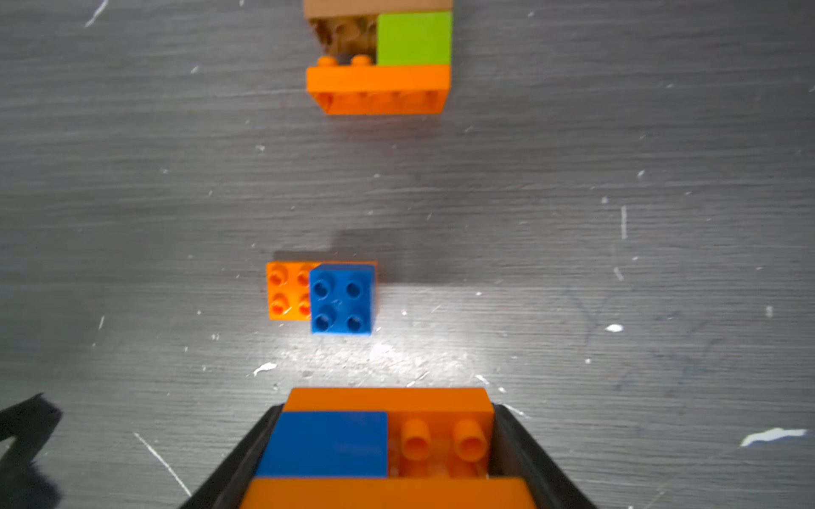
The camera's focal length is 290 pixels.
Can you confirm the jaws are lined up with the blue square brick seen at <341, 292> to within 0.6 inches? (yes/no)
no
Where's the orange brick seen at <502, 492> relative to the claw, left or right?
right
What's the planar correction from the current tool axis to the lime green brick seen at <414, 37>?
0.7 centimetres right; 11.1 centimetres up
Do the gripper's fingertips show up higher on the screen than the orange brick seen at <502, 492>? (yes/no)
yes
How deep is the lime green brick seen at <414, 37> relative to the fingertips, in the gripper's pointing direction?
about 8.3 centimetres
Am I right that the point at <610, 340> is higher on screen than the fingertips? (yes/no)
yes
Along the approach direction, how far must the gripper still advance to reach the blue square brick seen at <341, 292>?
about 5.6 centimetres
